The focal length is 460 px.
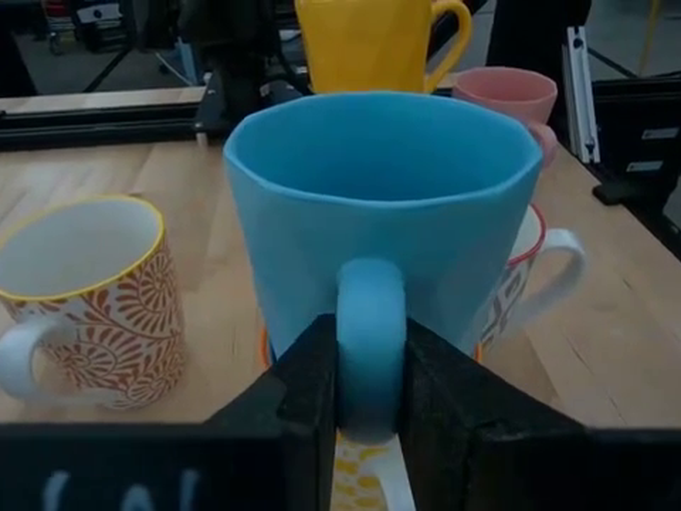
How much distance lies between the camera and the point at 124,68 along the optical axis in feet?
10.775

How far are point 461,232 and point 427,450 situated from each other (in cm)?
4.8

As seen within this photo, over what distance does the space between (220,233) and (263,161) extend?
0.923 feet

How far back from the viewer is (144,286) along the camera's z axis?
225mm

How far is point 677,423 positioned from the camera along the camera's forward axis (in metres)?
0.265

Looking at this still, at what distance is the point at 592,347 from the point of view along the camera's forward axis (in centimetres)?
30.9

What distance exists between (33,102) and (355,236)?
30.16 inches

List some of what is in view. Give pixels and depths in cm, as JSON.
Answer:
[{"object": "yellow-patterned mug", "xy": [358, 469], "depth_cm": 17.0}]

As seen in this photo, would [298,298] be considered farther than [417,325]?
Yes

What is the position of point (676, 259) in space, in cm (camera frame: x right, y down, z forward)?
(27.1, 0.3, 37.7)

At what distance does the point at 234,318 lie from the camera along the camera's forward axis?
0.333 metres

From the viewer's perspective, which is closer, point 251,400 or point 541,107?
point 251,400

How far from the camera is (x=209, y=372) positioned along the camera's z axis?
295 mm

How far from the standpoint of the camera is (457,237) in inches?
4.12

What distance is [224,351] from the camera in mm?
309

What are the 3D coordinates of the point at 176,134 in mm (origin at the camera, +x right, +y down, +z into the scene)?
(-202, -149, 560)

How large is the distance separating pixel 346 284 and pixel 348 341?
14mm

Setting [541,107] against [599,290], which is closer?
[599,290]
